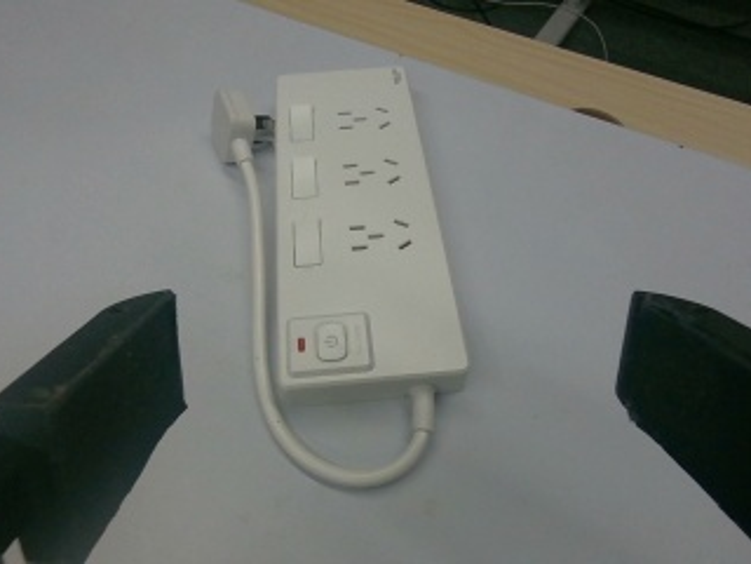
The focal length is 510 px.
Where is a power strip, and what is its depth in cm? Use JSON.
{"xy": [371, 344], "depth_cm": 23.2}
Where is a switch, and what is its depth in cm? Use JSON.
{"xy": [301, 111], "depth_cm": 31.2}
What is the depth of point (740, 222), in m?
0.291
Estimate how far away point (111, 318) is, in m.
0.083
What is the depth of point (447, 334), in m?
0.233
